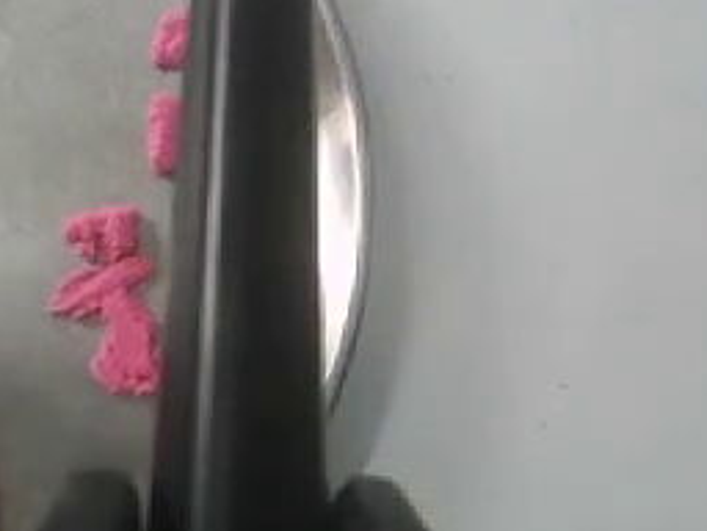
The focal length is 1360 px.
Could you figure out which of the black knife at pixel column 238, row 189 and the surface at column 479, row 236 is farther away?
Probably the surface at column 479, row 236.
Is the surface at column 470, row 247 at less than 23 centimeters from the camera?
no
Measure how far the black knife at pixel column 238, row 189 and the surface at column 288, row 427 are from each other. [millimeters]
23 millimeters or so.
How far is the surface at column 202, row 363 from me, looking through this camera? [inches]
4.5 inches or so.
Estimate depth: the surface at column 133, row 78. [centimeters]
Roughly 31.0 centimeters from the viewpoint.
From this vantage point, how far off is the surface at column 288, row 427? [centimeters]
I'd say 11.2 centimeters.
